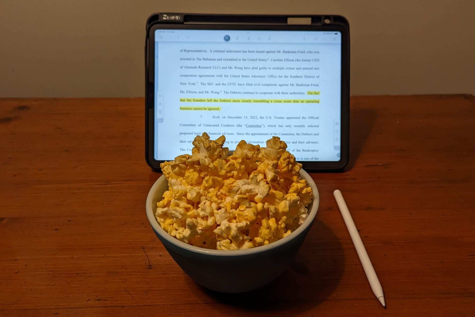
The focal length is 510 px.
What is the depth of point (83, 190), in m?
0.62
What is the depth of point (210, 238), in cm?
41.4
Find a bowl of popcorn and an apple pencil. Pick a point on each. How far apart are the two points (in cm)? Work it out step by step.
Bowl of popcorn: at (232, 212), depth ≈ 40.9 cm
Apple pencil: at (359, 247), depth ≈ 51.9 cm
Difference across the image ≈ 13.7 cm
Depth difference = 51.9 - 40.9 = 11.0 cm
Distance = sqrt(difference across the image^2 + depth difference^2) = sqrt(13.7^2 + 11.0^2) = 17.6 cm
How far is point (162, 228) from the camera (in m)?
0.42
